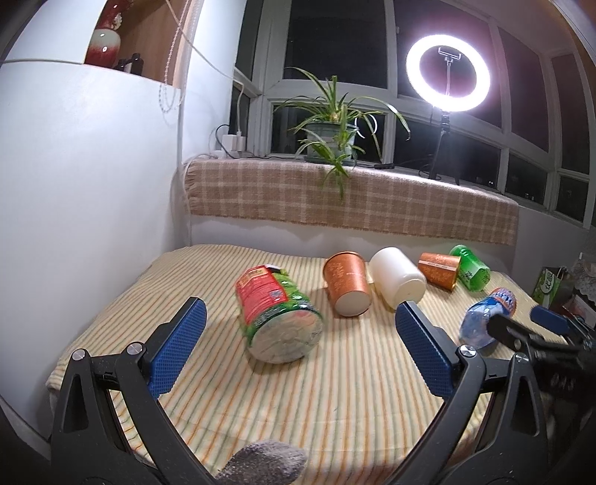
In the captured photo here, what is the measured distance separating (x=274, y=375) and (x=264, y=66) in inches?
53.12

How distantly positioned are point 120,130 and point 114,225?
180mm

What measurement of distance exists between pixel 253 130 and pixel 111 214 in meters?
0.974

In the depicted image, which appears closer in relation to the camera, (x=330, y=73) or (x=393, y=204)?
(x=393, y=204)

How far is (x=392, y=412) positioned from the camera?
0.162 metres

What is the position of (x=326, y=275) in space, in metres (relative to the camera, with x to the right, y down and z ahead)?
(0.042, 0.061, 0.351)

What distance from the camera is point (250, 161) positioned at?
505 mm

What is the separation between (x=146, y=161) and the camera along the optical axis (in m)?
0.393

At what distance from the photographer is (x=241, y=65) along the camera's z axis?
3.062 feet

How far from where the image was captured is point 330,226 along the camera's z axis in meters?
0.518

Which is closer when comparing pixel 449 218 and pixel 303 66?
pixel 449 218

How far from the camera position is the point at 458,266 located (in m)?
0.354

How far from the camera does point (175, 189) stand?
513 mm

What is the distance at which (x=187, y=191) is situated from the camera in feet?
1.711

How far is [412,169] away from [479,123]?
626 mm

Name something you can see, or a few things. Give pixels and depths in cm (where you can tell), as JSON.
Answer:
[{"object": "striped tablecloth", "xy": [335, 392], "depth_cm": 19.1}, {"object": "green cup", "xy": [471, 269], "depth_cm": 37.2}, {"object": "orange cup", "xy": [346, 284], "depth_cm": 30.3}, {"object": "white wall", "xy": [93, 187]}, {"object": "blue cup", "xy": [484, 321], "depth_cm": 21.0}, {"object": "ring light", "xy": [447, 73]}]

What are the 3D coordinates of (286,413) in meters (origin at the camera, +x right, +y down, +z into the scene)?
(-0.012, 0.165, 0.166)

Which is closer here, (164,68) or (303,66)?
(164,68)
